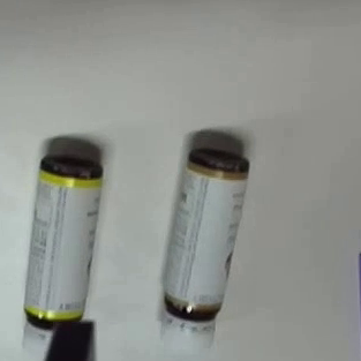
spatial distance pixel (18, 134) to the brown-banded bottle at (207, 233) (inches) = 3.2
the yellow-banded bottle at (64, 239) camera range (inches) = 12.4
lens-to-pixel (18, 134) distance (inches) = 12.8
